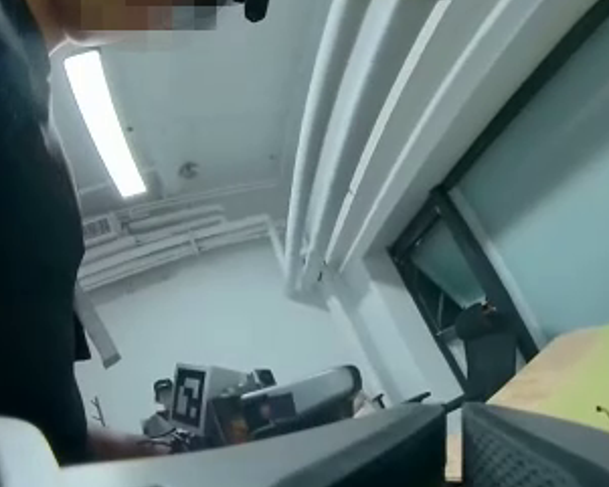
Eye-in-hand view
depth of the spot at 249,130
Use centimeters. About 286.6 centimeters.
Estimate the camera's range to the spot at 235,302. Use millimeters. About 3291 millimeters.
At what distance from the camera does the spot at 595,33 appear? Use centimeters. About 65.1 centimeters.
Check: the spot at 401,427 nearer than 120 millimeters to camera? Yes.
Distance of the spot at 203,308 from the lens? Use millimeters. About 3245 millimeters.
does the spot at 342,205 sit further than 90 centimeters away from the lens Yes.
